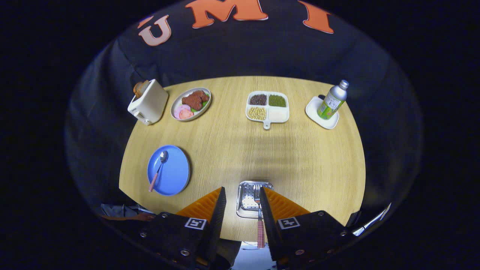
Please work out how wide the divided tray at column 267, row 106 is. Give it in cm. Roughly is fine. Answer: From the image, the width of the divided tray at column 267, row 106 is estimated at 15 cm.
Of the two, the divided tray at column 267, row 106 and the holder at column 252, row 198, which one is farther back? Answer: Of the divided tray at column 267, row 106 and the holder at column 252, row 198, the one sitting further away is the divided tray.
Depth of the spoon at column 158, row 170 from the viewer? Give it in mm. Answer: The spoon at column 158, row 170 appears at a camera distance of 365 mm.
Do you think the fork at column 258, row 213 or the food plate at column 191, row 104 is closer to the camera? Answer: Of the fork at column 258, row 213 and the food plate at column 191, row 104, the lower depth value goes to the fork.
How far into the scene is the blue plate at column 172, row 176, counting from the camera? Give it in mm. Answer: Relative to the camera, the blue plate at column 172, row 176 sits at a depth of 356 mm.
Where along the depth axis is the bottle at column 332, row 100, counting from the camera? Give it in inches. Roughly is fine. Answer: The range from the camera to the bottle at column 332, row 100 is 11 in.
